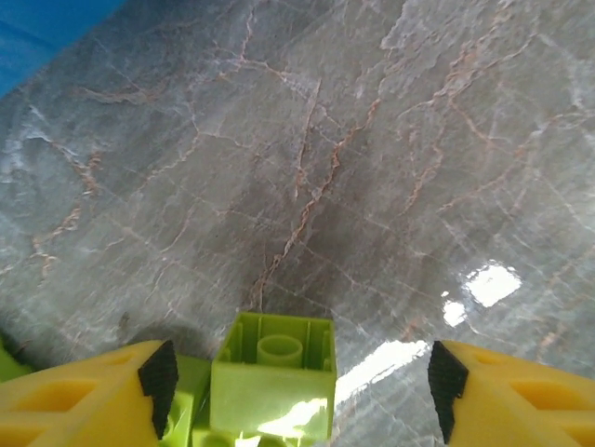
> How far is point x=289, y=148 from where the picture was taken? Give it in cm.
11.1 cm
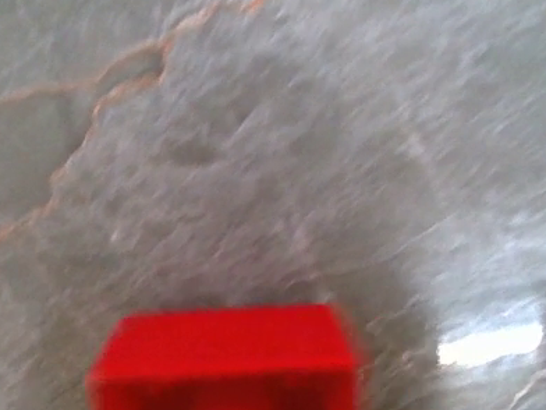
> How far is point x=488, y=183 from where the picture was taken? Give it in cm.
8.5 cm
